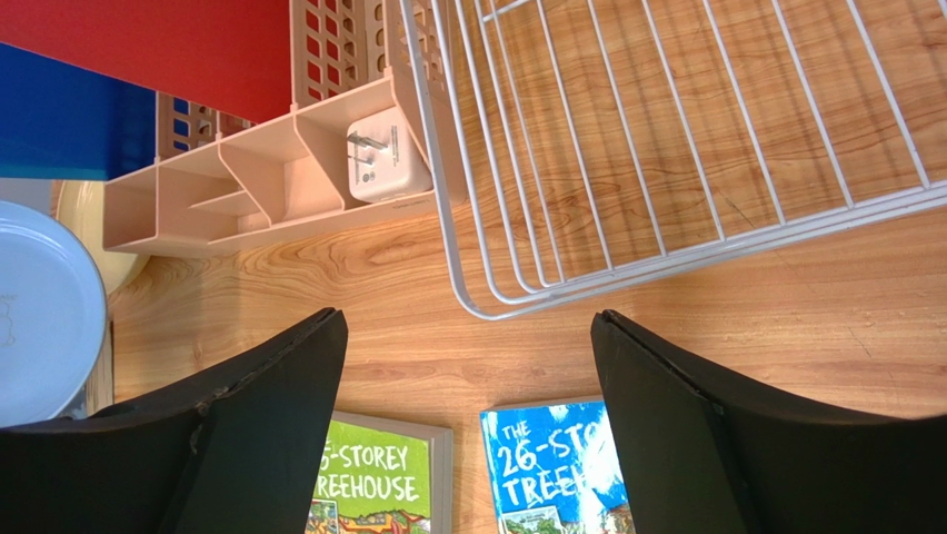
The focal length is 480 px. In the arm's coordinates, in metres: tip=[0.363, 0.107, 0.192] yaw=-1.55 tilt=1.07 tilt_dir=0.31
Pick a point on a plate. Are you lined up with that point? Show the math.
Plate: at (50, 283)
Spot straight below the gripper: (597, 322)
Gap right in the image: about -0.419 m
Gap up in the image: about 0.032 m
Image right, in the arm's axes = (cos(yaw), sin(yaw)) = (cos(-1.55), sin(-1.55)) = (0.021, -1.000)
Image up, in the arm's axes = (-sin(yaw), cos(yaw)) = (1.000, 0.021)
Move = gap right * image right + gap up * image up = -0.419 * (0.021, -1.000) + 0.032 * (1.000, 0.021) = (0.023, 0.420) m
New position = tip + move = (0.363, 0.107) + (0.023, 0.420) = (0.386, 0.527) m
Length of the move = sqrt(0.023^2 + 0.420^2) = 0.421 m
Lined up (within 0.02 m)? 0.421 >= 0.02, so no
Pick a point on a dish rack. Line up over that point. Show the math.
Dish rack: at (695, 132)
Spot straight below the gripper: (597, 322)
Gap right in the image: about 0.064 m
Gap up in the image: about 0.115 m
Image right, in the arm's axes = (cos(yaw), sin(yaw)) = (cos(-1.55), sin(-1.55)) = (0.021, -1.000)
Image up, in the arm's axes = (-sin(yaw), cos(yaw)) = (1.000, 0.021)
Move = gap right * image right + gap up * image up = 0.064 * (0.021, -1.000) + 0.115 * (1.000, 0.021) = (0.116, -0.062) m
New position = tip + move = (0.363, 0.107) + (0.116, -0.062) = (0.479, 0.045) m
Length of the move = sqrt(0.116^2 + (-0.062)^2) = 0.132 m
Lined up before moving (within 0.02 m)? 0.132 >= 0.02, so no
